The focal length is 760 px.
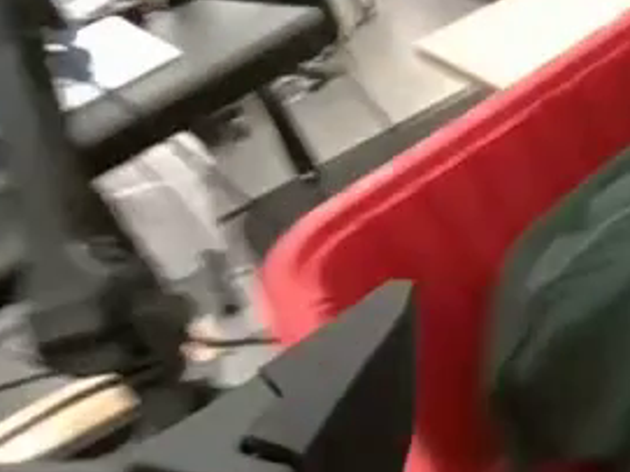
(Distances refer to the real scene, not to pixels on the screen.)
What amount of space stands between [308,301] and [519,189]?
0.430 ft

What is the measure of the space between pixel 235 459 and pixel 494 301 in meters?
0.34

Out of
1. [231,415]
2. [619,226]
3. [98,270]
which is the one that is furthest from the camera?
[98,270]

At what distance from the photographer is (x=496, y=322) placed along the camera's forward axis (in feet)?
1.26

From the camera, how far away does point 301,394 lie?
0.07 m

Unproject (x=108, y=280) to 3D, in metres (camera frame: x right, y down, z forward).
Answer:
(-0.133, 0.028, 0.543)

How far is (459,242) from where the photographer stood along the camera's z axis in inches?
15.52

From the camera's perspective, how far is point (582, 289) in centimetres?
33.0

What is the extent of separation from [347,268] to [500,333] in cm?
8.5

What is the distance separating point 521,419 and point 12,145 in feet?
1.27

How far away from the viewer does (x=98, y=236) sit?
1.875 ft

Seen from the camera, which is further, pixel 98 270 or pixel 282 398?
pixel 98 270

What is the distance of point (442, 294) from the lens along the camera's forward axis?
0.40 m

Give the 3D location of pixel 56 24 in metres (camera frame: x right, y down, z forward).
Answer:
(-0.178, -0.151, 0.571)

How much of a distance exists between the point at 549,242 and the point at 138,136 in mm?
627

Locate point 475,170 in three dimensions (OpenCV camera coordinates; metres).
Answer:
(0.083, -0.033, 0.380)

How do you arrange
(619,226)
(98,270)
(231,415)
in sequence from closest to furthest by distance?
(231,415) → (619,226) → (98,270)

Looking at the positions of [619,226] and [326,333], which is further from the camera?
[619,226]

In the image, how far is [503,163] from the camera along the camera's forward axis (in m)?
0.38

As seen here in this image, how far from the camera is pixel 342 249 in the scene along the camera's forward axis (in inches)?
14.92

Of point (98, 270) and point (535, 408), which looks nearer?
point (535, 408)

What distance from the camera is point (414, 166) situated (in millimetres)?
380

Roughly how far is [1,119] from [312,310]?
12.79 inches
